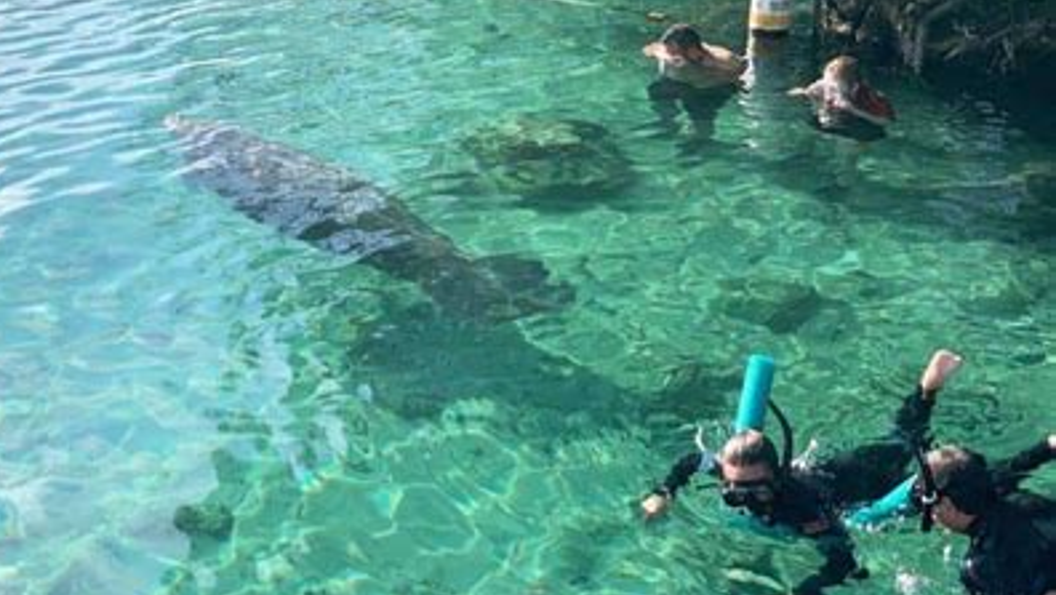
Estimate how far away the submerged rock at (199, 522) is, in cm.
771.5
